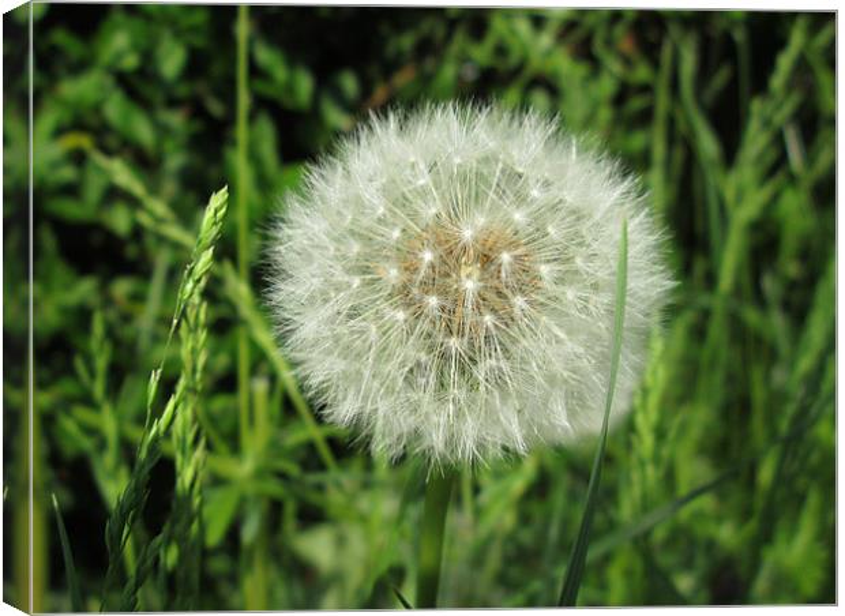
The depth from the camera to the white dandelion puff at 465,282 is 19 cm.
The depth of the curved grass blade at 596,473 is 18 cm.
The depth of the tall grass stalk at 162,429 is 17 cm.
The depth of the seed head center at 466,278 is 19 cm.
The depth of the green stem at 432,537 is 19 cm.
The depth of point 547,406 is 19 cm.
